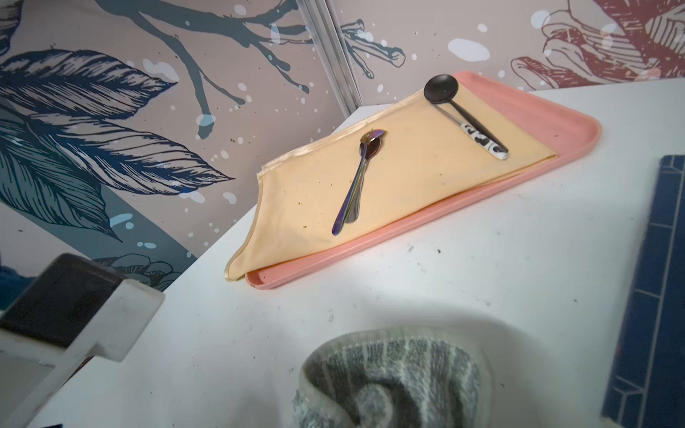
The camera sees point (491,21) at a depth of thirty-two centimetres.
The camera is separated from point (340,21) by forty-seven centimetres.
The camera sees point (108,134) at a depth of thirty-three centimetres.
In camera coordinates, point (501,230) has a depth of eighteen centimetres.
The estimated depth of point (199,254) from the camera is forty-six centimetres.
